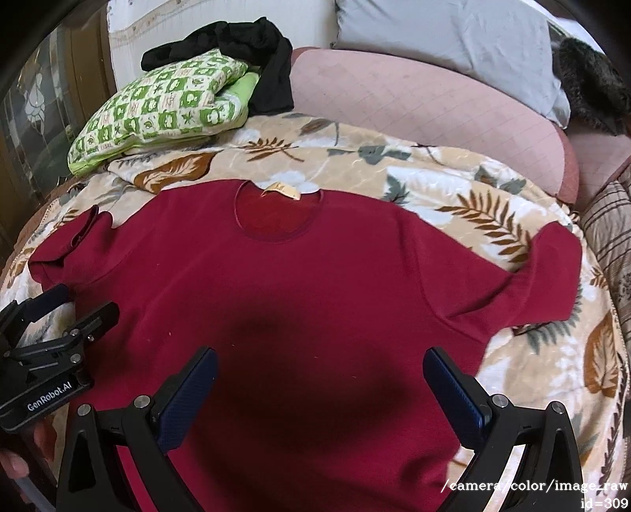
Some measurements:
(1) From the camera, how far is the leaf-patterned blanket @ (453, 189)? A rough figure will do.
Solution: Roughly 11 inches.
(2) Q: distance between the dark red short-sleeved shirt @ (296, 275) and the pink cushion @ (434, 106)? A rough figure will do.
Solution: About 16 inches, straight-line.
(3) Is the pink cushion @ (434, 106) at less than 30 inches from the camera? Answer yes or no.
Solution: yes
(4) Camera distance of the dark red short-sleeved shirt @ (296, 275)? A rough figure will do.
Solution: It's about 8 inches away.
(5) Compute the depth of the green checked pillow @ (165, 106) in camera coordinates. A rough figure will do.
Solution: The depth is 12 inches.
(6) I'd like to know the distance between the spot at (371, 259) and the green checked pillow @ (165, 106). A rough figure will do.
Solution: Approximately 18 inches.
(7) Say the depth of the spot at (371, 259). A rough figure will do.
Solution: Approximately 9 inches.
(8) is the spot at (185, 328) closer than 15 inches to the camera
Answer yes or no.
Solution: yes
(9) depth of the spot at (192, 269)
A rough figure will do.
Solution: 8 inches or so.
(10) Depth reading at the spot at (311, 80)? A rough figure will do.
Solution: Roughly 14 inches from the viewpoint.
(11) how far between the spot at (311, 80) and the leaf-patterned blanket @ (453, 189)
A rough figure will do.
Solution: Roughly 13 inches.
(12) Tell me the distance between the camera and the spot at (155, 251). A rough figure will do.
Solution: Close to 9 inches.
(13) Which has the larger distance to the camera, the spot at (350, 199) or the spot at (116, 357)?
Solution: The spot at (350, 199) sits farther back.
